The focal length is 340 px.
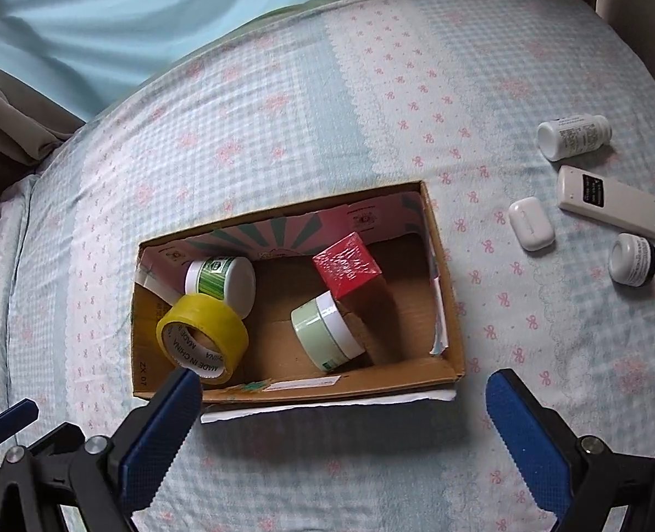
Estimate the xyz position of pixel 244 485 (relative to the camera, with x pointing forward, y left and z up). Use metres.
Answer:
(0.322, 0.099, -0.252)

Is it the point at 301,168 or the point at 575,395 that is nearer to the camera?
the point at 575,395

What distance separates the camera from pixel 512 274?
1.051 ft

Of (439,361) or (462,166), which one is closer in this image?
(439,361)

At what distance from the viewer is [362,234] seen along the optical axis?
0.343 m

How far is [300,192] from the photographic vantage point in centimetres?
41.8

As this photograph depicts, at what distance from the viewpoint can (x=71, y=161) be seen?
648mm

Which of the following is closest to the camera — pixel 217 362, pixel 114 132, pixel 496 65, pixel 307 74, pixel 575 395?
pixel 575 395

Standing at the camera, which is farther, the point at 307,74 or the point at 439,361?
the point at 307,74

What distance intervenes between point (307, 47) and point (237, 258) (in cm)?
42.2

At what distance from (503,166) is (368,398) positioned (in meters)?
0.305

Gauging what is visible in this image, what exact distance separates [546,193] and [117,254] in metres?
0.641

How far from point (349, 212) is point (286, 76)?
1.140 ft

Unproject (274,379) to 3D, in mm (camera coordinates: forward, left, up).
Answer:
(327, 55, -115)

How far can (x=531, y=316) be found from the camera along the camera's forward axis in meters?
0.300

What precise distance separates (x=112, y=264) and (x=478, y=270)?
0.549m

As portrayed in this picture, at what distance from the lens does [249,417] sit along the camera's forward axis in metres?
0.348

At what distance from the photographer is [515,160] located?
34.9 cm

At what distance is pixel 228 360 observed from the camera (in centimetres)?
31.3

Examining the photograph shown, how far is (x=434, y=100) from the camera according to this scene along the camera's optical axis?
1.328ft

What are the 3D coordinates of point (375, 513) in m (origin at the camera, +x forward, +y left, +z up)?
(0.275, -0.047, -0.253)

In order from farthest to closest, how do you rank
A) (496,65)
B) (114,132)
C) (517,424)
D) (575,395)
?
(114,132) > (496,65) > (575,395) > (517,424)

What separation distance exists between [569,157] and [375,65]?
316mm
